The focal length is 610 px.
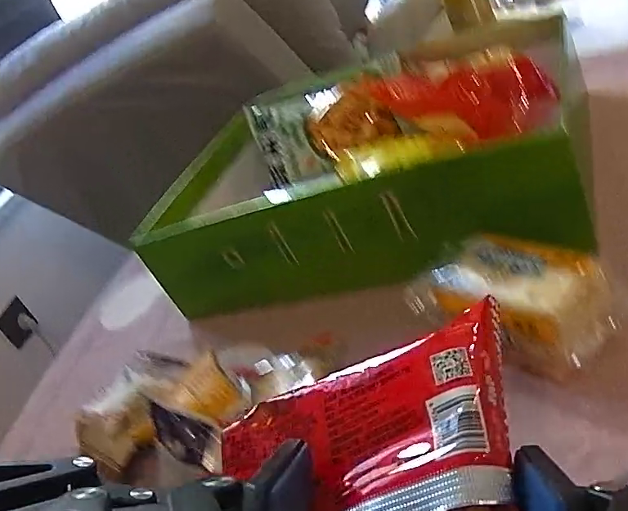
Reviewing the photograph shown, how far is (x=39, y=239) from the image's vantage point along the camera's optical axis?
4.258 ft

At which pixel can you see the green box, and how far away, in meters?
(372, 249), 0.320 meters

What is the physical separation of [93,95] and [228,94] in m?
0.182

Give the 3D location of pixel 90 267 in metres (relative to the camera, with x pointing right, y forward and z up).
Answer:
(-0.548, 1.415, -0.020)

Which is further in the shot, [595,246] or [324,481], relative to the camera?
[595,246]

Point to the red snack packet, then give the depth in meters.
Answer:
[396, 413], 0.130 meters

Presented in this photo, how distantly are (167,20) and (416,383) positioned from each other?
2.144 ft

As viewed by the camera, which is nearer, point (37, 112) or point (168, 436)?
point (168, 436)

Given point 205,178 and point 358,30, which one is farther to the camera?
point 358,30

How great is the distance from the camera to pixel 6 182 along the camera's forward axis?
907 mm

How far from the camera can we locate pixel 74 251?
54.32 inches

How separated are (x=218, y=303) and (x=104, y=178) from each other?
0.591 m

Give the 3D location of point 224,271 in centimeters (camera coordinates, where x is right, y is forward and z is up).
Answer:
(-5.5, 37.0, -0.9)

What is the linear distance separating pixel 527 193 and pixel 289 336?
0.155 meters

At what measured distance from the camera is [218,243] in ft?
1.172

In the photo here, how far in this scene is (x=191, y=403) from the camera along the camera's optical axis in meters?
0.302

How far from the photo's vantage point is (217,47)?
652 millimetres

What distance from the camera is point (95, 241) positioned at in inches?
56.73

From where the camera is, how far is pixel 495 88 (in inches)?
13.45
